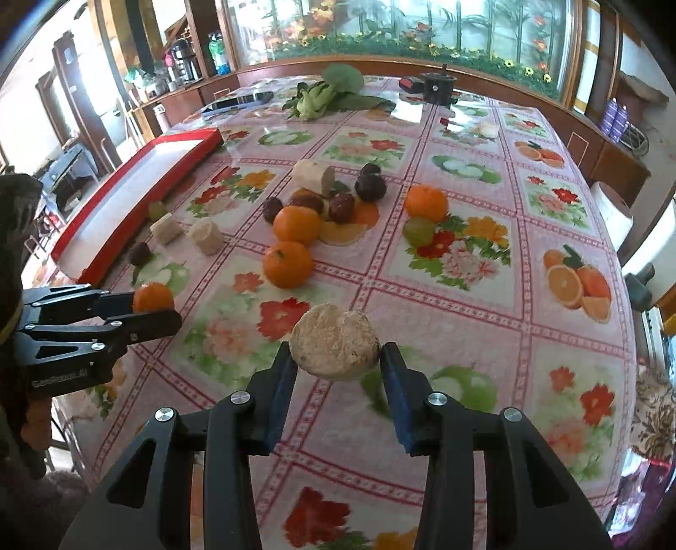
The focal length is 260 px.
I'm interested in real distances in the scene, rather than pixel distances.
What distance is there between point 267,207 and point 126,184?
345mm

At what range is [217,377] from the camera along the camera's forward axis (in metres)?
0.15

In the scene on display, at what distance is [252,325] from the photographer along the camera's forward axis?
0.17 meters

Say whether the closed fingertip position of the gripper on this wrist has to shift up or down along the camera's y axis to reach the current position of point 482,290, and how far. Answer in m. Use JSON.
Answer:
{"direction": "up", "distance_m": 0.030}

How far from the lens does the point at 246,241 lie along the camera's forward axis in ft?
0.70

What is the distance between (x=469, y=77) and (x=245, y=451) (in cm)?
135.3

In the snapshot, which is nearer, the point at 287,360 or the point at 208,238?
the point at 287,360

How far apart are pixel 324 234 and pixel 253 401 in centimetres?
15.6

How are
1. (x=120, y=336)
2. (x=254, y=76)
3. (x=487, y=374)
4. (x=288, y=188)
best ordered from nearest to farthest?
(x=120, y=336)
(x=487, y=374)
(x=288, y=188)
(x=254, y=76)

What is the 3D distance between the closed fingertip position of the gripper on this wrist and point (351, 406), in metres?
0.04

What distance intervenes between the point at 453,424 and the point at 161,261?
261 millimetres

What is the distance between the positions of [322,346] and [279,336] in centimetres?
6.5

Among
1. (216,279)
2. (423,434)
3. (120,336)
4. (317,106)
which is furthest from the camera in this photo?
(317,106)

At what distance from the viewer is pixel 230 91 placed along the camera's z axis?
45.35 inches

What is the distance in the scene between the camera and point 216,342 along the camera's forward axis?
0.533 ft

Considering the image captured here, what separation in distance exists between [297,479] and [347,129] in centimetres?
38.4

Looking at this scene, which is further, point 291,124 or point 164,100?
point 164,100

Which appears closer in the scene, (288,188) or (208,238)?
(208,238)

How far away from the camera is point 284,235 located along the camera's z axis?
18.5cm

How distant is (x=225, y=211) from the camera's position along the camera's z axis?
0.24 meters

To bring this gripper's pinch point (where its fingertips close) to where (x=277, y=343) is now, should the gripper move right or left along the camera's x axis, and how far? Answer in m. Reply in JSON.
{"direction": "left", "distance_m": 0.038}

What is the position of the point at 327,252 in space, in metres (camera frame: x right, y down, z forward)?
(-0.007, -0.022, 0.199)

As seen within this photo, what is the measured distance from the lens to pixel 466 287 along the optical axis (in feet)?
0.56

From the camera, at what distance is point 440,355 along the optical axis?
0.15 metres

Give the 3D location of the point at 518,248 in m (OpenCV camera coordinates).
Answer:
(0.158, -0.029, 0.184)

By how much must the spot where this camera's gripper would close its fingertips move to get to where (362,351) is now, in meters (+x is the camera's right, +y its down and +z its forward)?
(0.010, -0.008, -0.026)

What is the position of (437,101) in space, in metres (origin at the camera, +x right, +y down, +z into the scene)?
(0.193, -0.344, 0.379)
